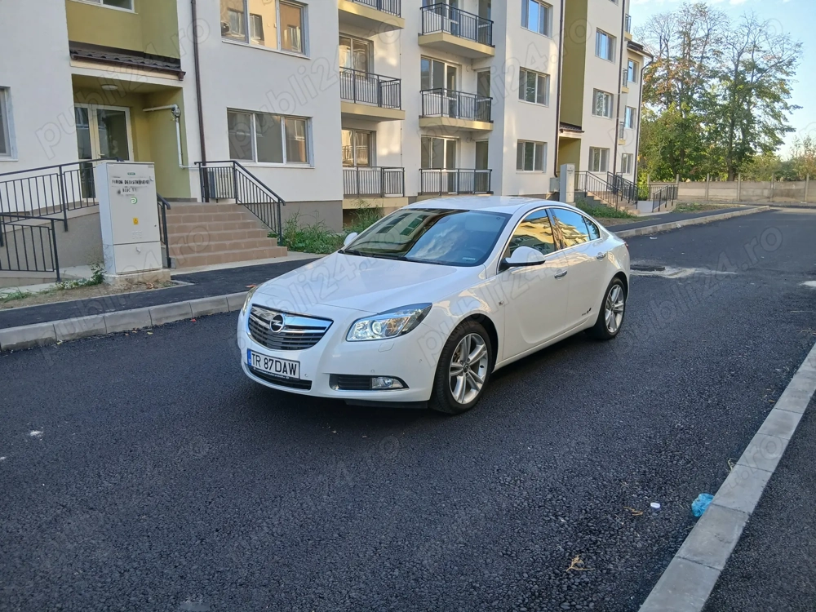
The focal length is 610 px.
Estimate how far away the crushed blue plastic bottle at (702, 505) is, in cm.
296.2
